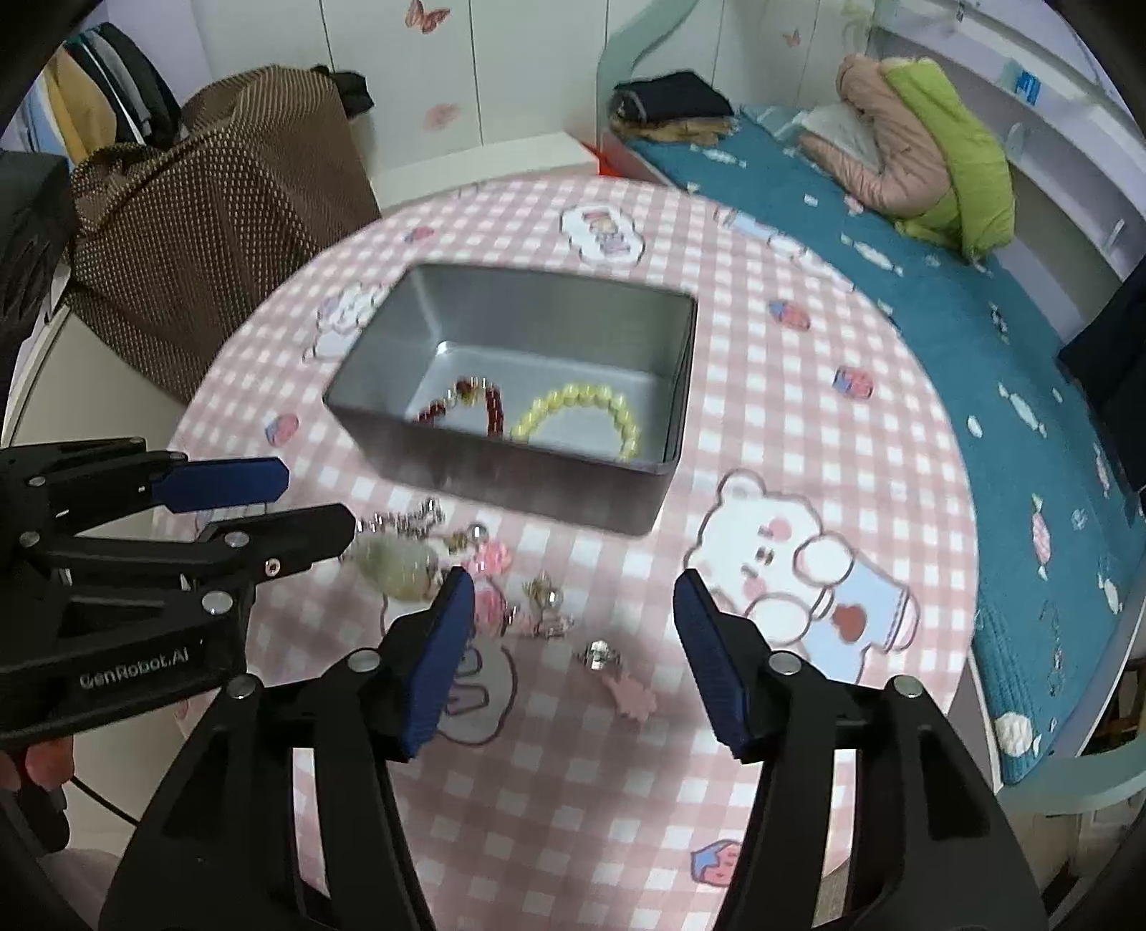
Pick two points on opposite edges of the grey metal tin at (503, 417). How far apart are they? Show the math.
Real size ≈ 11.3 cm
Edge pixels: (485, 504), (535, 268)
Apparent size = √((535 − 485)² + (504 − 268)²) = 241 px
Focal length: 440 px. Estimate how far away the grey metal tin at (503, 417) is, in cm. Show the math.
Depth = focal length × real size ÷ apparent size = 440 × 11.3 ÷ 241 = 20.6 cm
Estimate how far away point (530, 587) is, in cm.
19.0
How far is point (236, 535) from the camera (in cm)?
8.6
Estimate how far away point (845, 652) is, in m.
0.168
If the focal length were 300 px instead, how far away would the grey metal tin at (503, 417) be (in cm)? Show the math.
Depth = focal length × real size ÷ apparent size = 300 × 11.3 ÷ 241 = 14.1 cm
